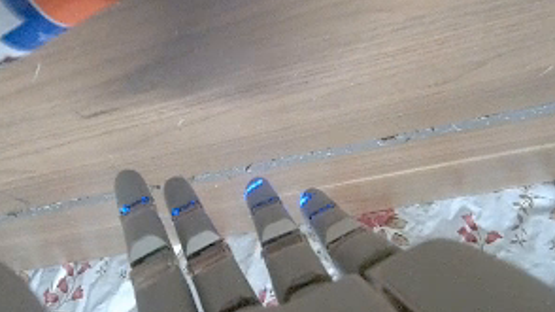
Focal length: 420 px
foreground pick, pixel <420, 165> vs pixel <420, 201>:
pixel <420, 165>
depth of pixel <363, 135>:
12.4 inches
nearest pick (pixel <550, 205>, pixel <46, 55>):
pixel <46, 55>
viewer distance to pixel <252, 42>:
7.6 inches
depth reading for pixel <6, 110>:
7.8 inches
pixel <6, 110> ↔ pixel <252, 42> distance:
4.9 inches
